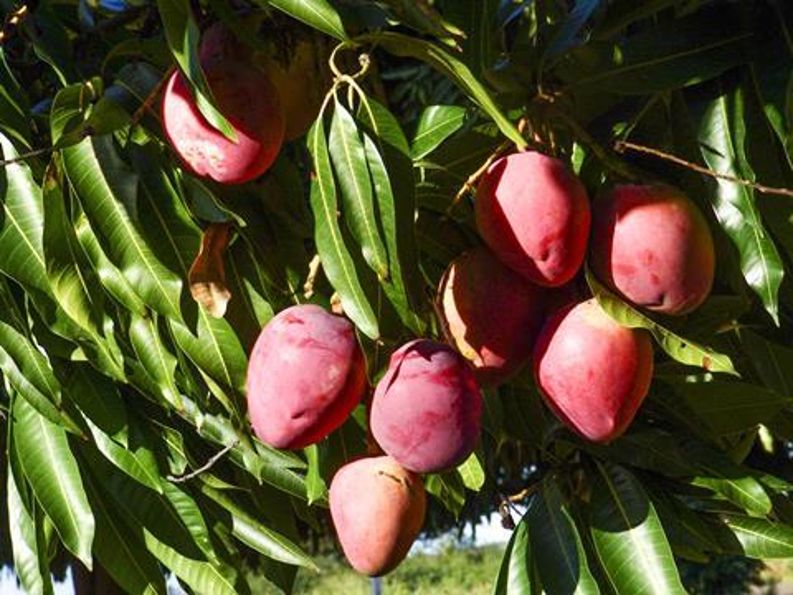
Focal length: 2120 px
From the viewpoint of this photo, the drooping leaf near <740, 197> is 166 centimeters away.
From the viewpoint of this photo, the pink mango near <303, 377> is 150 centimeters away.
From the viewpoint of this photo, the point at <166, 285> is 163 centimeters away.
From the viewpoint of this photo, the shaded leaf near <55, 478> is 193 centimeters away.
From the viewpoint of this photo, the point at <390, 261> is 153 centimeters away.
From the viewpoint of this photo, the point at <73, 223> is 166 centimeters away.
